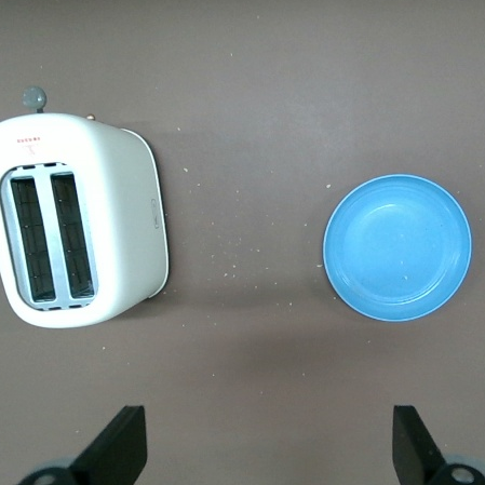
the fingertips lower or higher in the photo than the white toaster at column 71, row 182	lower
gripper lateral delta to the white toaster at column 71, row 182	left 9.3 inches
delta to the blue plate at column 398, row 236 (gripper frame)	right 5.8 inches / up 2.1 inches / forward 16.4 inches
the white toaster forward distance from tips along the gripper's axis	11.8 inches
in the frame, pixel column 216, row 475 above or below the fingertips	below
